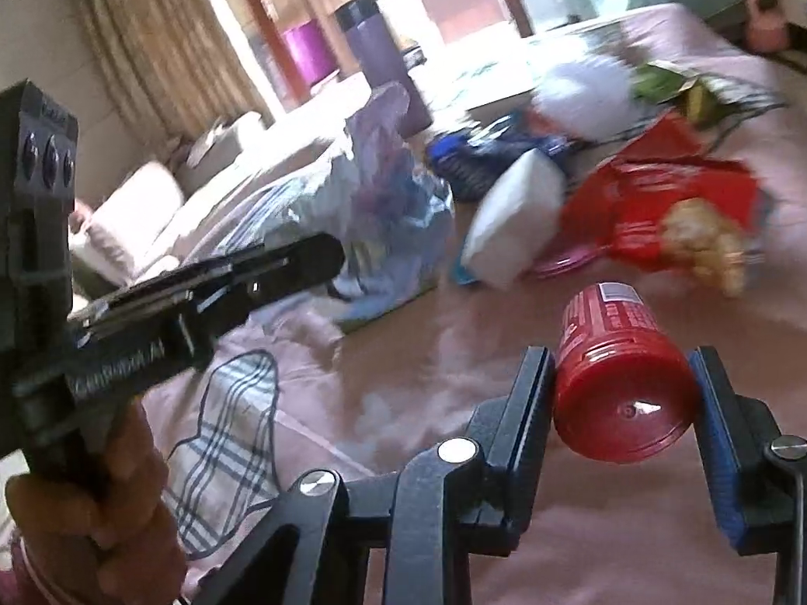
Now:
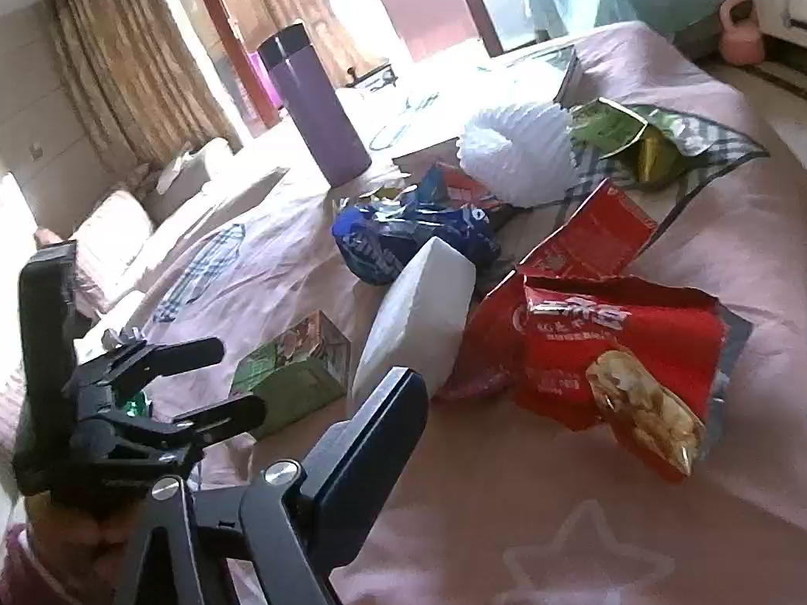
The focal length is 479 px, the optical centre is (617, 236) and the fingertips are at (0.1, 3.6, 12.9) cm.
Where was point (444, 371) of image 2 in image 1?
[544, 243]
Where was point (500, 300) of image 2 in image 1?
[592, 184]
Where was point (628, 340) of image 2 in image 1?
[698, 189]
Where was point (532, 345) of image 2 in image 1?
[626, 203]
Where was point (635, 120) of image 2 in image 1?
[682, 77]
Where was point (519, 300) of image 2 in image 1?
[611, 178]
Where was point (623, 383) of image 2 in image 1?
[689, 231]
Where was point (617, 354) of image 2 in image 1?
[689, 203]
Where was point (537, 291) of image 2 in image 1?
[631, 164]
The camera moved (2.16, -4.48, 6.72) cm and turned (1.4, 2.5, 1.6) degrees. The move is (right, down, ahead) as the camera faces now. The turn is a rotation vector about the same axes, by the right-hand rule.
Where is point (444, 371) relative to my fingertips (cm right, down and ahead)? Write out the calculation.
Same point in image 1: (544, 243)
Lens distortion: too large to triangulate
Depth ≈ 17.1 cm
Right of the camera ≈ -6.7 cm
Down from the camera ≈ 5.2 cm
Offset = (right, down, depth) - fingertips = (-6.7, 5.2, 17.1) - (0.1, 3.6, 12.9) = (-6.8, 1.6, 4.2) cm
Between the fingers? no
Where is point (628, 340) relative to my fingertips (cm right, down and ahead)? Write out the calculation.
Same point in image 1: (698, 189)
Lens distortion: small
Corrected for the turn = (698, 189) rotated by (-1.4, -2.5, -1.6) degrees = (675, 199)
Shift in y = 199 - 340 = -141 px
Pixels from centre = 199 - 236 = -37 px
Depth = (focal length * move down - pixels from centre * move ahead) / shift = (479 * (-4.48) - (-37) * 6.72) / (-141) = (-2145.92 - (-248.64)) / (-141) = -1897.28 / (-141) = 13.5 cm
Right of the camera = (x - centre x) * depth / focal length = (628 - 617) * 13.5 / 479 = 0.3 cm
Down from the camera = (y - centre y) * depth / focal length = (340 - 236) * 13.5 / 479 = 2.9 cm
Offset = (right, down, depth) - fingertips = (0.3, 2.9, 13.5) - (0.1, 3.6, 12.9) = (0.2, -0.7, 0.6) cm
Between the fingers? maybe
